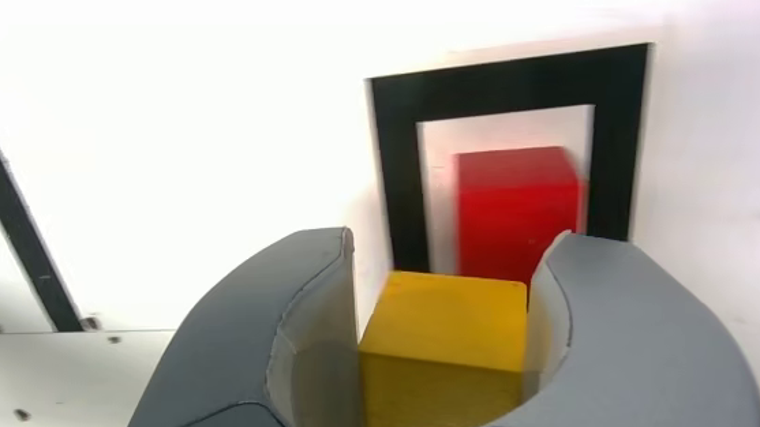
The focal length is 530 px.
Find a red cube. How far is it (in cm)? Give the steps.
Position in the image: (520, 213)
Opposite edges: (457, 216), (583, 213)
Size in pixels = √((583 − 457)² + (216 − 213)²) = 126 px
Physical size ≈ 4.0 cm
Distance = focal length × physical size / size in pixels = 530 × 4.0 / 126 = 16.8 cm
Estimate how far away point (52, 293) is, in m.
0.28
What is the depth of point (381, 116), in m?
0.20
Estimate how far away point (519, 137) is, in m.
0.20
